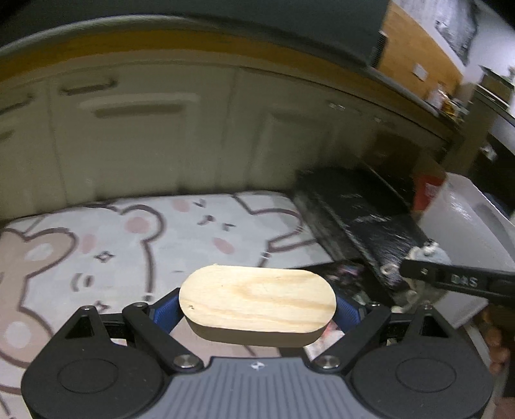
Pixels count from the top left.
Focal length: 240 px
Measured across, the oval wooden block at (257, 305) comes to 4.6 centimetres.
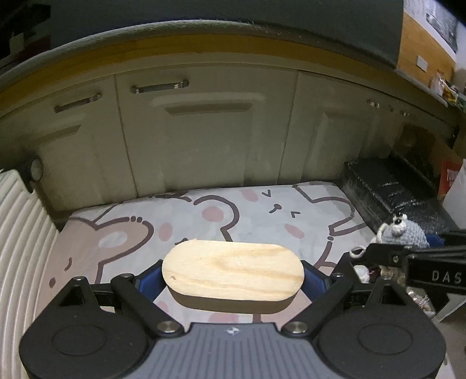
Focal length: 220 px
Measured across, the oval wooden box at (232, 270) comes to 4.5 centimetres.
